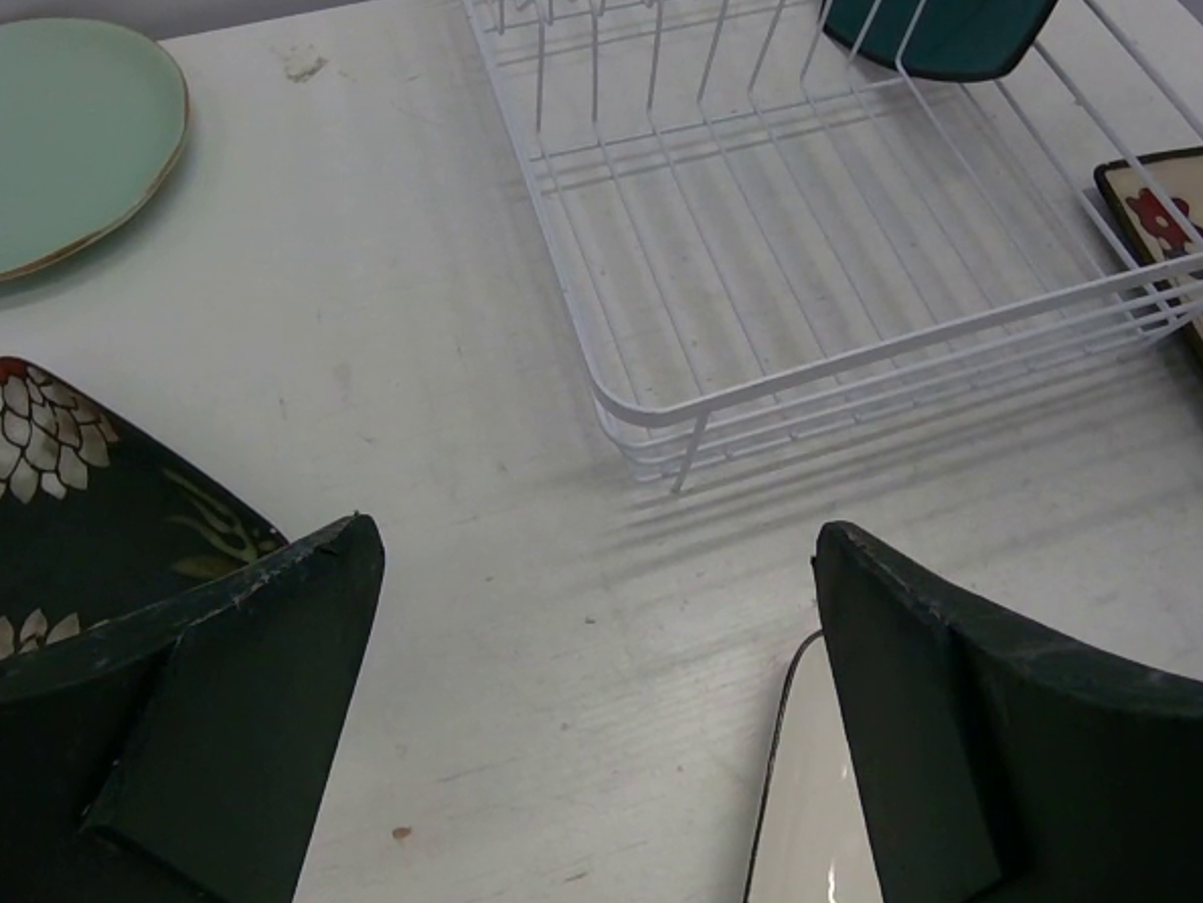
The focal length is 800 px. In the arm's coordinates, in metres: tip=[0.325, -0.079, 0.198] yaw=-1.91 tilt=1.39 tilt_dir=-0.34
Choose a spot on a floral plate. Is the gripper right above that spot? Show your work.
Floral plate: at (104, 523)
Spot straight below the gripper: (602, 720)
Offset right in the image ≈ -0.216 m
Offset up in the image ≈ 0.077 m
Image right, in the arm's axes = (cos(yaw), sin(yaw)) = (cos(-1.91), sin(-1.91)) = (-0.333, -0.943)
Image up, in the arm's axes = (-sin(yaw), cos(yaw)) = (0.943, -0.333)
Move = offset right · image right + offset up · image up = -0.216 · (-0.333, -0.943) + 0.077 · (0.943, -0.333) = (0.145, 0.178) m
New position = tip + move = (0.325, -0.079) + (0.145, 0.178) = (0.470, 0.099) m
Length of the move = √(0.145² + 0.178²) = 0.230 m
Lined up (within 0.02 m)? 0.230 ≥ 0.02, so no
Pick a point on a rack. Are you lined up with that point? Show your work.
Rack: at (807, 239)
Spot straight below the gripper: (602, 720)
Offset right in the image ≈ 0.104 m
Offset up in the image ≈ 0.244 m
Image right, in the arm's axes = (cos(yaw), sin(yaw)) = (cos(-1.91), sin(-1.91)) = (-0.333, -0.943)
Image up, in the arm's axes = (-sin(yaw), cos(yaw)) = (0.943, -0.333)
Move = offset right · image right + offset up · image up = 0.104 · (-0.333, -0.943) + 0.244 · (0.943, -0.333) = (0.195, -0.179) m
New position = tip + move = (0.325, -0.079) + (0.195, -0.179) = (0.520, -0.258) m
Length of the move = √(0.195² + (-0.179)²) = 0.265 m
Lined up (within 0.02 m)? 0.265 ≥ 0.02, so no
